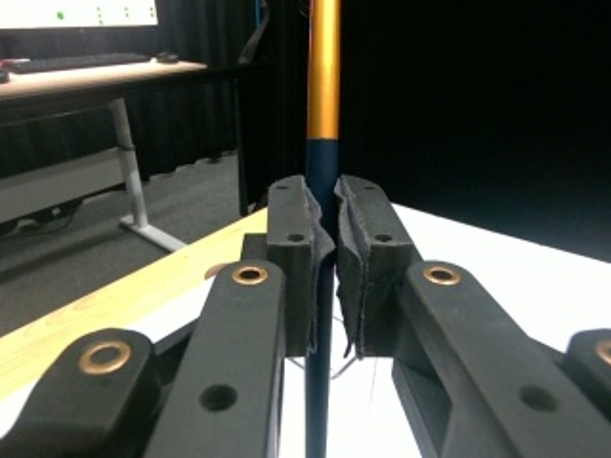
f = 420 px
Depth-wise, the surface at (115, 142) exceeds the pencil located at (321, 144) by 1.87 meters.
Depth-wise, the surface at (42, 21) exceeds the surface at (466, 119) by 0.51 meters.
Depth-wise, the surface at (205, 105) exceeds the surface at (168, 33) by 0.32 meters.
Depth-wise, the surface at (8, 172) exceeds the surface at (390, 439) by 1.36 meters.
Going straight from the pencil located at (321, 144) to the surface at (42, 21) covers 1.64 meters.
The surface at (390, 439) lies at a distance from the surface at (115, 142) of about 2.05 meters.
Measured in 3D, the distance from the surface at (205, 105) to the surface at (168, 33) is 0.44 meters.
